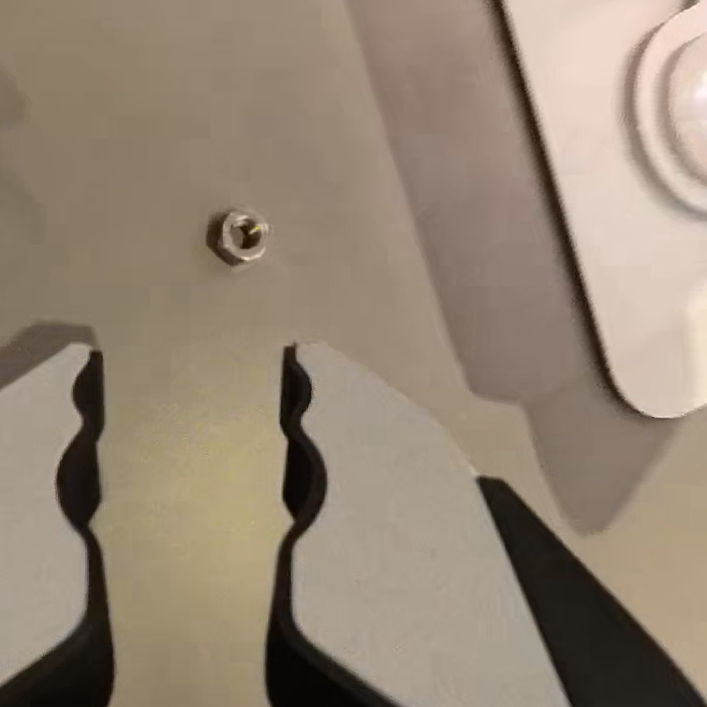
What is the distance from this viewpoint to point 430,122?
10.80 inches

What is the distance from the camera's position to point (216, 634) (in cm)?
21.9

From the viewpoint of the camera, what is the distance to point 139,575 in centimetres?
20.8

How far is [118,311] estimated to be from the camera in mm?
211

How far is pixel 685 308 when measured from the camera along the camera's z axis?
323 millimetres

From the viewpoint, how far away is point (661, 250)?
0.318 m

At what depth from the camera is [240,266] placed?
233 millimetres

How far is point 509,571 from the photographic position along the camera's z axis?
0.274ft

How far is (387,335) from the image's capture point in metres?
0.259
